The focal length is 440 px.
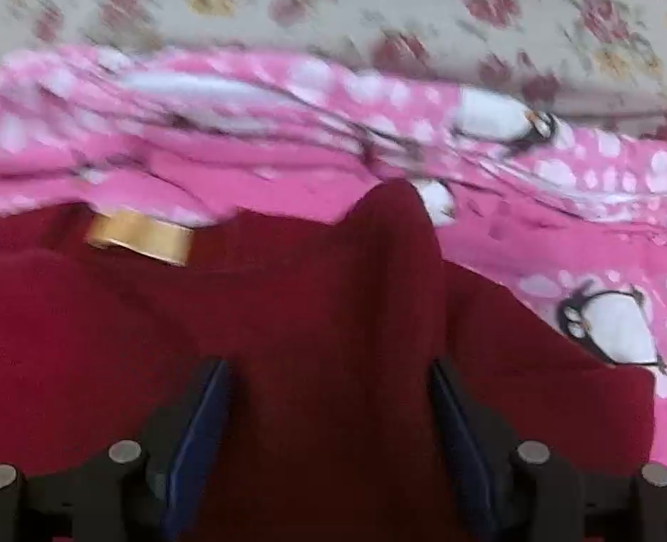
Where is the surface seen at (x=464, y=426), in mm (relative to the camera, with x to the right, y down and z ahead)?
(28, 34, 88)

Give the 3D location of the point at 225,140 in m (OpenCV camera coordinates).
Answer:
(-0.052, -0.062, 0.199)

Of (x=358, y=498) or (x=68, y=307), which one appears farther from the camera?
(x=68, y=307)

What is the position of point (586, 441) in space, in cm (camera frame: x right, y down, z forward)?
(7.6, 5.2, 10.8)

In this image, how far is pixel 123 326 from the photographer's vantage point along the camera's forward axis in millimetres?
139

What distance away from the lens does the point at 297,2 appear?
18.1cm

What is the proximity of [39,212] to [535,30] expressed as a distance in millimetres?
271

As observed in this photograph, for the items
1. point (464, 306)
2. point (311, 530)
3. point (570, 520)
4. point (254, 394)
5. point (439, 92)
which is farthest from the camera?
point (439, 92)

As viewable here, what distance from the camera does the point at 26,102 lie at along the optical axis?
193mm

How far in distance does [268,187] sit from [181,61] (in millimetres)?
73

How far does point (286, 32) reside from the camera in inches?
7.17

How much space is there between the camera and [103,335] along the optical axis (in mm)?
137

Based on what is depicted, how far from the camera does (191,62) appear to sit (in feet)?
0.57

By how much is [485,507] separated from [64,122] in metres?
0.26

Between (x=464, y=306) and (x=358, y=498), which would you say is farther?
(x=464, y=306)

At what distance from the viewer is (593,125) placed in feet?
0.58

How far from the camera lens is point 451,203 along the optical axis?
0.632 feet

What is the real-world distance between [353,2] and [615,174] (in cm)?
15.2

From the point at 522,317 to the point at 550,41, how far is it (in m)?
0.13

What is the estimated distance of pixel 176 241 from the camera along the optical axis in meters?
0.19

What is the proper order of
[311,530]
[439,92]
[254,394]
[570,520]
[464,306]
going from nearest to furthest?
1. [570,520]
2. [311,530]
3. [254,394]
4. [464,306]
5. [439,92]

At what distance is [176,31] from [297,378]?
18.0 cm

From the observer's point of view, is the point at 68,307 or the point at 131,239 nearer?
the point at 68,307
